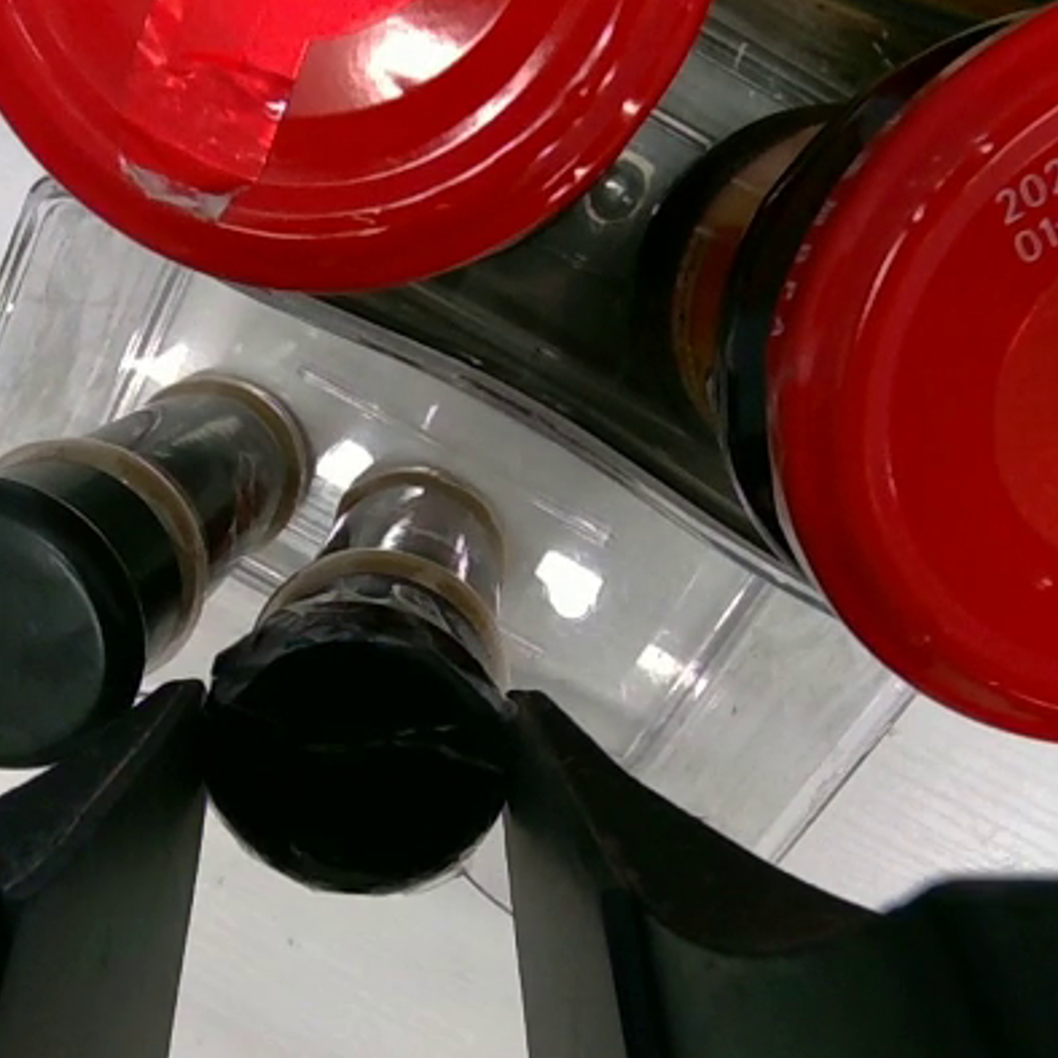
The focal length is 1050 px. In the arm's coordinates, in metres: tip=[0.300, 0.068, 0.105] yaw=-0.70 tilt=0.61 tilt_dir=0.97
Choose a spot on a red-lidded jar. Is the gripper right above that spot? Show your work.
Red-lidded jar: at (296, 108)
Spot straight below the gripper: (358, 708)
Offset right in the picture ≈ 0.001 m
Offset up in the picture ≈ 0.072 m
Picture right, in the arm's axes = (cos(yaw), sin(yaw)) = (cos(-0.70), sin(-0.70)) = (0.765, -0.644)
Picture up, in the arm's axes = (-sin(yaw), cos(yaw)) = (0.644, 0.765)
Move = offset right · picture right + offset up · picture up = 0.001 · (0.765, -0.644) + 0.072 · (0.644, 0.765) = (0.047, 0.054) m
Goal = tip + move = (0.300, 0.068) + (0.047, 0.054) = (0.347, 0.122) m
Length of the move = √(0.047² + 0.054²) = 0.072 m
Lined up (within 0.02 m)? 0.072 ≥ 0.02, so no
